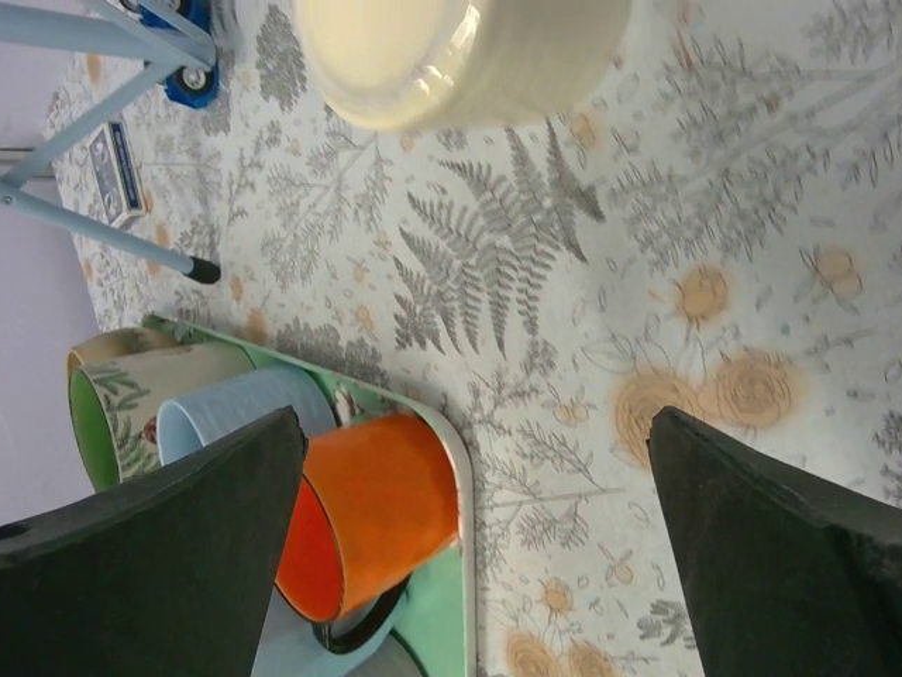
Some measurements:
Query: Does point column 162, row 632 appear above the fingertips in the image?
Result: no
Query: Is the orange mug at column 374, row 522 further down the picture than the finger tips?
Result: yes
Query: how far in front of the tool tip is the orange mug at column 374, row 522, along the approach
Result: approx. 0.037 m
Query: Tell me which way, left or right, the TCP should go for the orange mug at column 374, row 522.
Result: left
